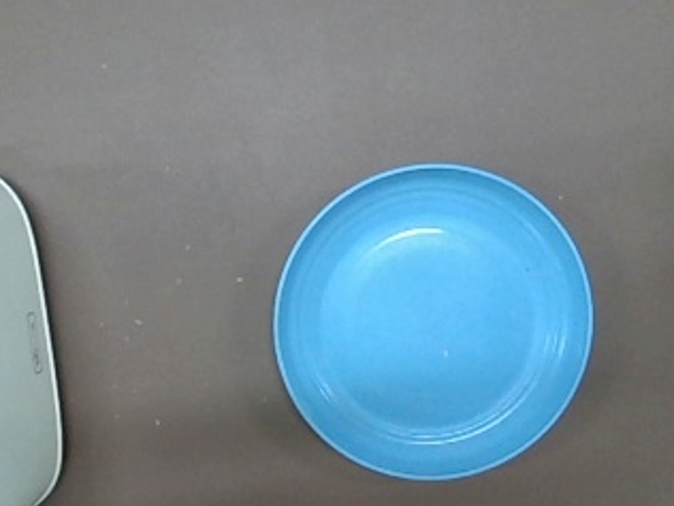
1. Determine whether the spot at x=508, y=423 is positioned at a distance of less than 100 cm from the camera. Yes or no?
yes
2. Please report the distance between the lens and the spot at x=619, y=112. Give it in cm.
Depth: 54.6 cm.
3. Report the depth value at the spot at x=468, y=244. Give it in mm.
Close to 537 mm.
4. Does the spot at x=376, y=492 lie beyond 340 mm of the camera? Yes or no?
yes
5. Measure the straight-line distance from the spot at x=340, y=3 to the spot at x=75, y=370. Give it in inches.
Looks like 11.5 in.
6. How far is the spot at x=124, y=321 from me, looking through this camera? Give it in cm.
Around 53.7 cm.
